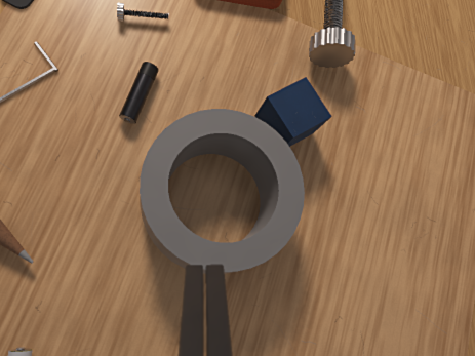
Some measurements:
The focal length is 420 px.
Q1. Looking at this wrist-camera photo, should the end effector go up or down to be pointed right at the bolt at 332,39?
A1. Shift up, then it points at the bolt at 332,39.

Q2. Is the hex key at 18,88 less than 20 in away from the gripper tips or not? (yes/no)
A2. yes

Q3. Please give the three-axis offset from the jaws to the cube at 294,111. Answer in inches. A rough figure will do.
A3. You'd move 3 in right, 1 in up and 7 in forward.

